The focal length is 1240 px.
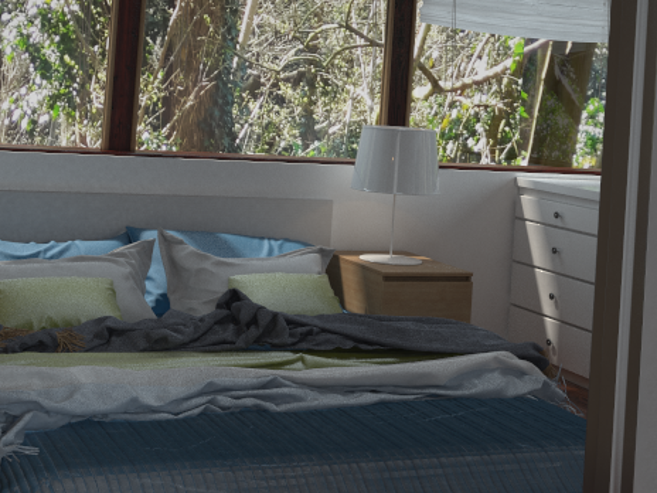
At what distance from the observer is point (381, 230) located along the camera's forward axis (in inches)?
232

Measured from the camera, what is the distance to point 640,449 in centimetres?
152

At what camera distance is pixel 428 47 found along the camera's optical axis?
601 centimetres

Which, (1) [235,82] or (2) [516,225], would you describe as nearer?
(1) [235,82]

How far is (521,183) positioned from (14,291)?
2675 millimetres

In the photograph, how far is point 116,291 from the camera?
4732 mm

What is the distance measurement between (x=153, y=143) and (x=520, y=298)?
195cm

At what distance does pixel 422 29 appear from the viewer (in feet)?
19.6

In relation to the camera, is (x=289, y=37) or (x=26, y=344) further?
(x=289, y=37)

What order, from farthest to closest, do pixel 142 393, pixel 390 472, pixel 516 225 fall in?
pixel 516 225
pixel 142 393
pixel 390 472

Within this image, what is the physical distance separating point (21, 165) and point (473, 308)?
2.31m

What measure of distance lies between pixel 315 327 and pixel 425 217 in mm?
1814

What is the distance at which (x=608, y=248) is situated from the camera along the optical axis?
154cm

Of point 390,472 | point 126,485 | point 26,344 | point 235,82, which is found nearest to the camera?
point 126,485

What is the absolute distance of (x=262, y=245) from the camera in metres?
5.44

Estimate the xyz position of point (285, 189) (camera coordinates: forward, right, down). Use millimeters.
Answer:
(5654, -196, -263)

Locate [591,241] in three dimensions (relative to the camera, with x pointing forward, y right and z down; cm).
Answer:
(561, 117, -3)

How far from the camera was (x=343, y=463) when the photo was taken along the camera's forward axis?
132 inches

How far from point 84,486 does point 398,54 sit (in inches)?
133

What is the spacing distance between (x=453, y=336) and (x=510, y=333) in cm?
189

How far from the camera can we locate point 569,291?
5.76m

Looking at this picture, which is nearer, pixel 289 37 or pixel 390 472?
pixel 390 472

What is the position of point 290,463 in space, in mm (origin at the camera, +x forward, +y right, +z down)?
(3313, -98, 546)
